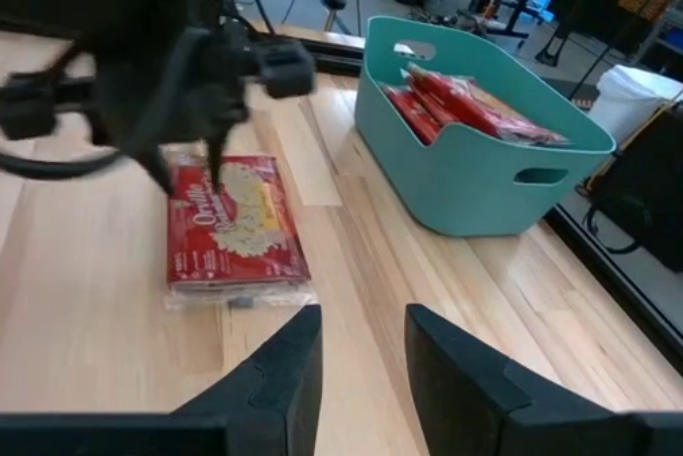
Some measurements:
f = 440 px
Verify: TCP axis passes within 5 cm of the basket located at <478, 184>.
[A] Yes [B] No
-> B
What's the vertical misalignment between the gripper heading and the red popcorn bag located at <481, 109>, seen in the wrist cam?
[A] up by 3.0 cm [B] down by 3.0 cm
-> A
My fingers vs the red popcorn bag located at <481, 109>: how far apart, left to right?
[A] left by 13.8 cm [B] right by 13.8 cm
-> B
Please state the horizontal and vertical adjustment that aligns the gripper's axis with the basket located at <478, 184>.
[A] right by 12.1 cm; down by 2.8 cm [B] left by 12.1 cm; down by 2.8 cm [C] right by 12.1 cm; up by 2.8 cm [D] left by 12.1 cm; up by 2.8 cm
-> A
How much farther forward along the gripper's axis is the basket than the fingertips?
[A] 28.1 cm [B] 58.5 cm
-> A
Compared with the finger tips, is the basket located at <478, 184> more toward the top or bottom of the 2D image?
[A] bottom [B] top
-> B
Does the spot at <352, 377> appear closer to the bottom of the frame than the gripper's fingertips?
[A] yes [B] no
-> A
